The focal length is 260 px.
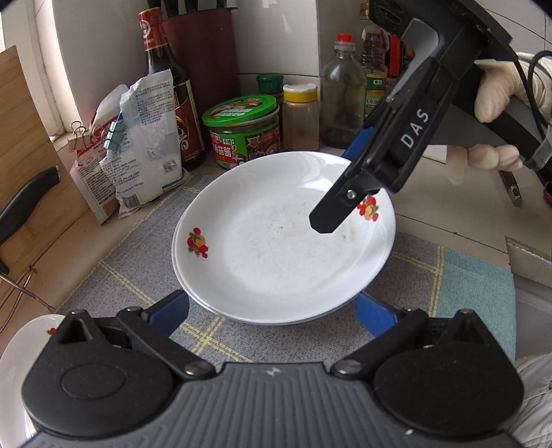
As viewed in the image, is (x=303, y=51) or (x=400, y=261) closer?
(x=400, y=261)

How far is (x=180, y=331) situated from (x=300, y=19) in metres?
0.409

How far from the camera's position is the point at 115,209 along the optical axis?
0.982 feet

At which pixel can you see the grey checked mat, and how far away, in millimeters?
(145, 261), 240 millimeters

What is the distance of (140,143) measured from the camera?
0.876 ft

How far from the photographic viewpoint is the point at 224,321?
19.1cm

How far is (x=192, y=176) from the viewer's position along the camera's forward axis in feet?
1.105

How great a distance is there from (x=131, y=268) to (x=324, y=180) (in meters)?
0.208

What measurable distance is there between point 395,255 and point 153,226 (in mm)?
259

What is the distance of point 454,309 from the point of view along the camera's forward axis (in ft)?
0.569

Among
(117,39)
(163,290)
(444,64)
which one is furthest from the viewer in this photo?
(117,39)

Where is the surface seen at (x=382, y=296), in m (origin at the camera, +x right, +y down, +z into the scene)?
(0.089, 0.053, 0.192)

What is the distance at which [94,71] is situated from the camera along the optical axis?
0.245m

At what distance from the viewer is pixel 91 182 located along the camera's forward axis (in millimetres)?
261

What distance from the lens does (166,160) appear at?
0.291 metres

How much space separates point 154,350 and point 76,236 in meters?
0.321

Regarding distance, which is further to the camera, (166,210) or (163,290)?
(166,210)

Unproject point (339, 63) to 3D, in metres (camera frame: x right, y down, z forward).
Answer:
(0.090, -0.227, 0.286)
